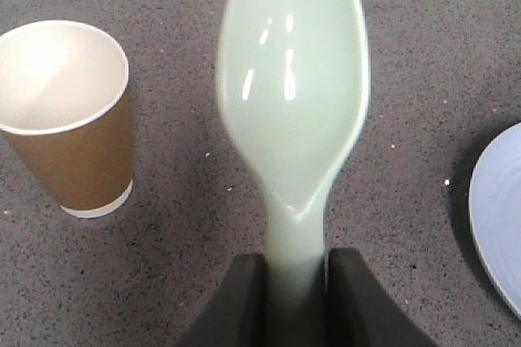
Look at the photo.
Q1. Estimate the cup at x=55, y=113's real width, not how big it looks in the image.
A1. 8.4 cm

